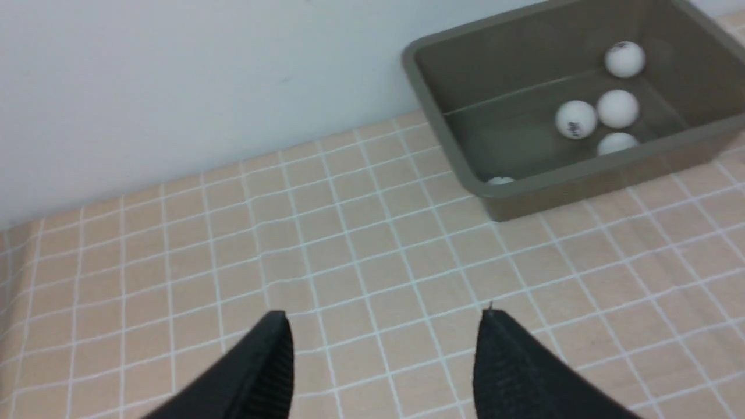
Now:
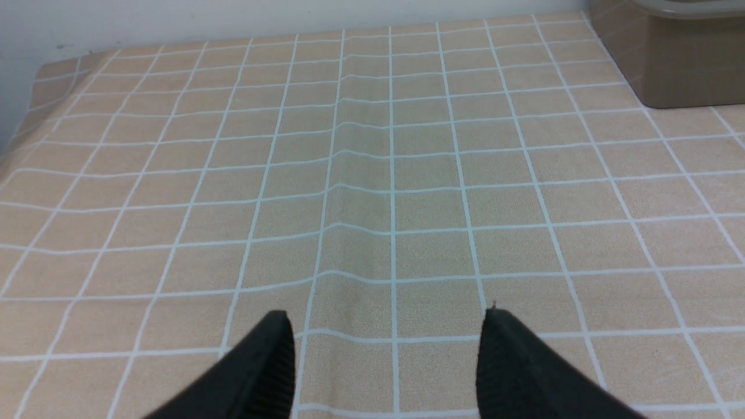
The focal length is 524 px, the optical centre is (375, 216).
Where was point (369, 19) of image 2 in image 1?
[262, 146]
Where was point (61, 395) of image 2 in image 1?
out of view
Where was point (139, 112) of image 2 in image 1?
[91, 301]
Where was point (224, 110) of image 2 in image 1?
[165, 284]
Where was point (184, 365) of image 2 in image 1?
out of view
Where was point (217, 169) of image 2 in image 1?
[179, 354]
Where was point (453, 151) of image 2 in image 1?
[360, 296]
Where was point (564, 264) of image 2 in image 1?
[452, 395]
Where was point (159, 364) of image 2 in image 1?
out of view
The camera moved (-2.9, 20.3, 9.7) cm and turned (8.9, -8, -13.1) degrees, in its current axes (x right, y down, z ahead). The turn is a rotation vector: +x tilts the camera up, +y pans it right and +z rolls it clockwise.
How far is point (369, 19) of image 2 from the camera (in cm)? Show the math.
Match in image 1: (262, 146)
Lens distortion: small
Without the rotation = (262, 146) rotated by (-8.9, 8, 13.1) degrees = (346, 213)
Parallax in y = 213 - 19 = 194 px
Pixels from centre = 213 - 216 = -3 px
Depth = (focal length * move down - pixels from centre * move ahead) / parallax = (524 * 20.3 - (-3) * 9.7) / 194 = (10637.2 - (-29.1)) / 194 = 10666.3 / 194 = 55.0 cm
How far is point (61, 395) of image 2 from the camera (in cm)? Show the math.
Match in image 1: out of view, so can't triangulate
Estimated depth ~ 26.7 cm
